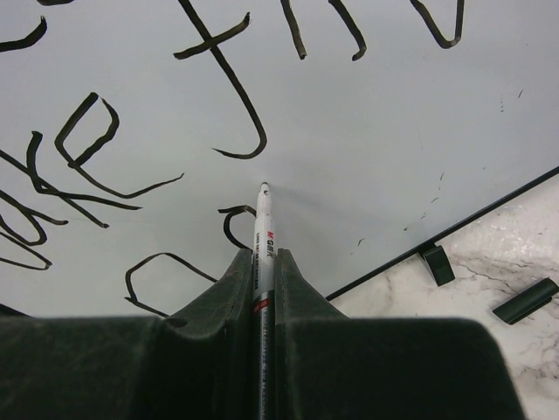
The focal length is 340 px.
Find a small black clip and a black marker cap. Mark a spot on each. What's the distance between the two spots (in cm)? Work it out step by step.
Small black clip: pixel (431, 253), depth: about 22.4 cm
Black marker cap: pixel (515, 310), depth: about 22.8 cm
Difference across the image: about 7.1 cm
Depth difference = 22.8 - 22.4 = 0.4 cm
Straight-line distance = sqrt(difference across the image^2 + depth difference^2) = sqrt(7.1^2 + 0.4^2) = 7.1 cm
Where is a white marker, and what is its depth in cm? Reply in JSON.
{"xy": [265, 251], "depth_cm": 14.1}
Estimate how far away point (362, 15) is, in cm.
14.0
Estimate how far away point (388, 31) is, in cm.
14.6
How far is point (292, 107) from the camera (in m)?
0.161
